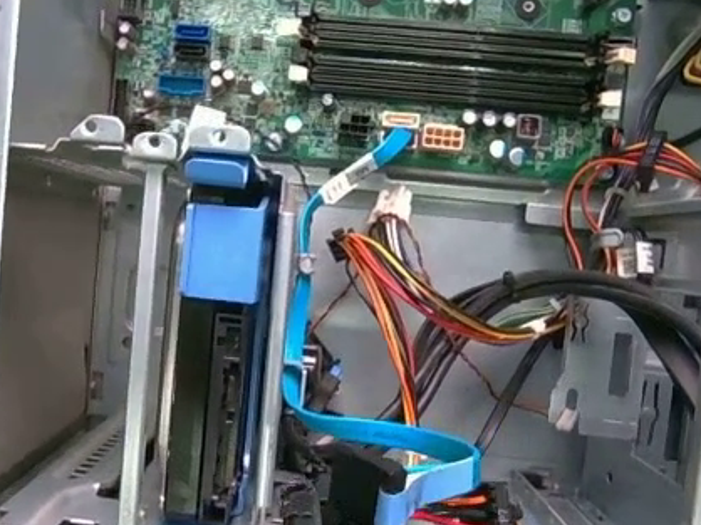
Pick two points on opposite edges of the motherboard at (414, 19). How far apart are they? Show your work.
True span: about 24.7 cm
Edges: (118, 19), (633, 19)
Span in pixels = 633 - 118 = 515 px
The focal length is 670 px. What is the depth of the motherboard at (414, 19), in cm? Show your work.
Depth = focal length * true span / span in pixels = 670 * 24.7 / 515 = 32.1 cm
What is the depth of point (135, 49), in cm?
32.9
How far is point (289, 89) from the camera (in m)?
0.33
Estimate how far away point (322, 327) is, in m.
0.34
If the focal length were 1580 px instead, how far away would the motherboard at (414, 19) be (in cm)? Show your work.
Depth = focal length * true span / span in pixels = 1580 * 24.7 / 515 = 75.8 cm
